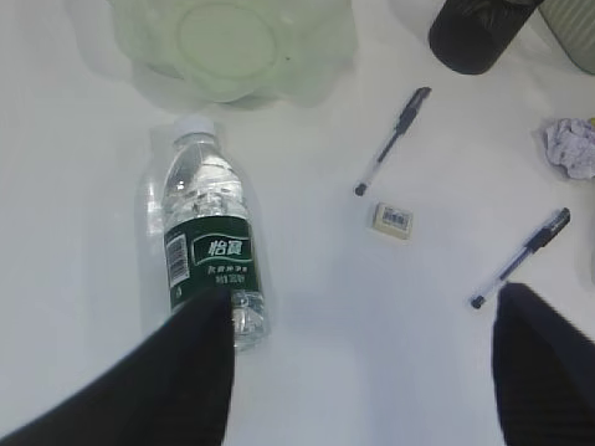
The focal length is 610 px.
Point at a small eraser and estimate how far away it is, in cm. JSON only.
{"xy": [393, 221], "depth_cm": 51.1}
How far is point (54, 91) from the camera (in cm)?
48.9
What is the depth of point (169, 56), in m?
0.54
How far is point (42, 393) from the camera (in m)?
0.38
